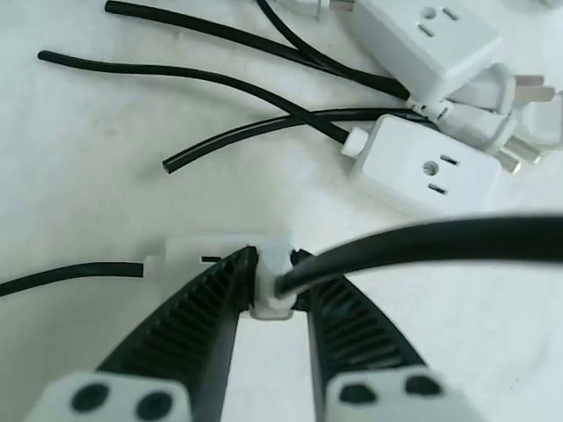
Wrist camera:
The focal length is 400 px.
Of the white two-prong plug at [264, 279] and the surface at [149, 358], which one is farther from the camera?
the white two-prong plug at [264, 279]
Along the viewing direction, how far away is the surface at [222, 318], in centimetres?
9.9 cm
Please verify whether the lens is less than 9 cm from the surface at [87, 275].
no
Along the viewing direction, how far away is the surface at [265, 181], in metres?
0.156 m
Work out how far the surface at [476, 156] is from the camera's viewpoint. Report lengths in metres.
0.141 m
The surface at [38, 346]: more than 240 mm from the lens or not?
no
